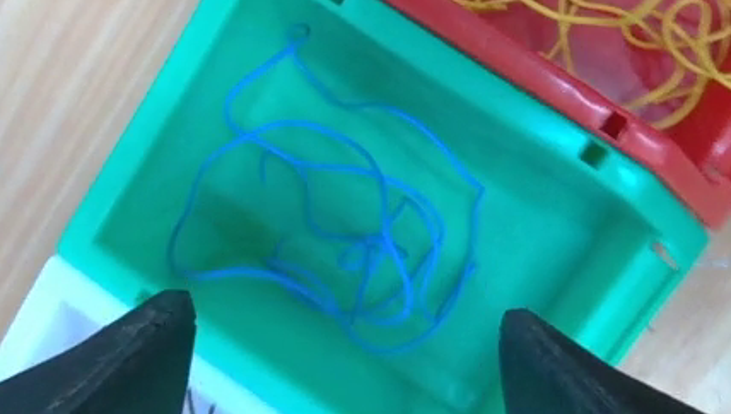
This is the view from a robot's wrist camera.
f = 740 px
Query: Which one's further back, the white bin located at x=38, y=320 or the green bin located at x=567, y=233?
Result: The green bin
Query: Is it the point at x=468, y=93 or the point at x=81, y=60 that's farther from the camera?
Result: The point at x=81, y=60
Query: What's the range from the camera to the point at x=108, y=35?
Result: ~0.309 metres
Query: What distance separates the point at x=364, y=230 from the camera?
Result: ~0.298 metres
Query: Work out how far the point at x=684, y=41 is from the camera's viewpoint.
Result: ~0.258 metres
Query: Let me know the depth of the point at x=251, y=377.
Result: ~0.227 metres
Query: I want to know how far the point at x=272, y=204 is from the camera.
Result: ~0.301 metres
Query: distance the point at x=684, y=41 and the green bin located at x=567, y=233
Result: ~0.081 metres
